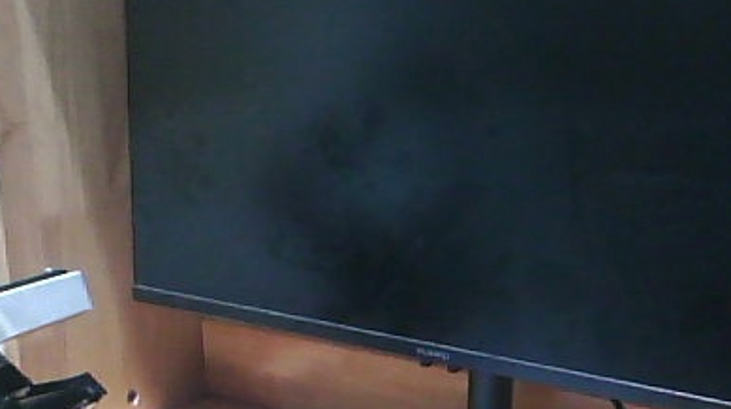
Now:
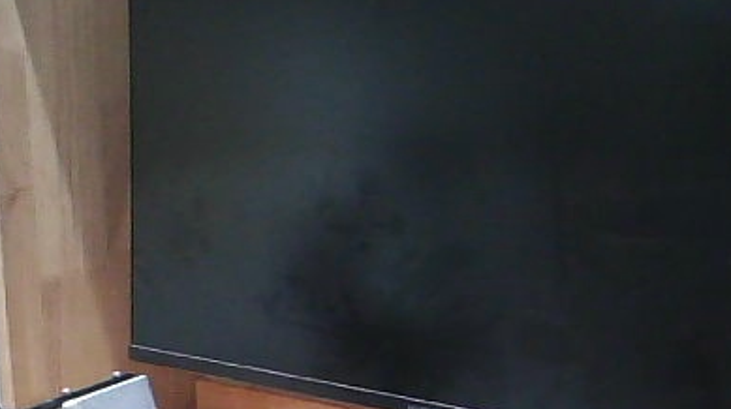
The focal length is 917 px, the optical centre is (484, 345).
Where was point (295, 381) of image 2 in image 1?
[301, 323]
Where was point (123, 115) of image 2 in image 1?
[119, 46]
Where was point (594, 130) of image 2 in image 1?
[610, 60]
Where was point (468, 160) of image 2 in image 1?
[478, 93]
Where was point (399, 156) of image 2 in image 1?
[405, 89]
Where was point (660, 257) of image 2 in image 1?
[678, 196]
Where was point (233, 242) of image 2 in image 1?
[236, 180]
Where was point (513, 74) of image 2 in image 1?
[526, 0]
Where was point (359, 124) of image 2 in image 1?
[364, 55]
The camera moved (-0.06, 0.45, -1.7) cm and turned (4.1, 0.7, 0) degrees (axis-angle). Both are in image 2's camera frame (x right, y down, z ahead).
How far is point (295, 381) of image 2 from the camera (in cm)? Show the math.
Same point in image 1: (301, 323)
Lens distortion: small
Without the rotation = (301, 323) rotated by (-4.1, -0.7, 0) degrees = (289, 389)
Disparity in y = 389 - 381 = 8 px, too small to triangulate
Depth by eye ~ 70.8 cm
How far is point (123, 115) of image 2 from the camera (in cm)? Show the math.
Same point in image 1: (119, 46)
Lens distortion: small
Without the rotation = (119, 46) rotated by (-4.1, -0.7, 0) degrees = (114, 116)
Disparity in x = 114 - 123 = -9 px, too small to triangulate
Depth by eye ~ 76.5 cm
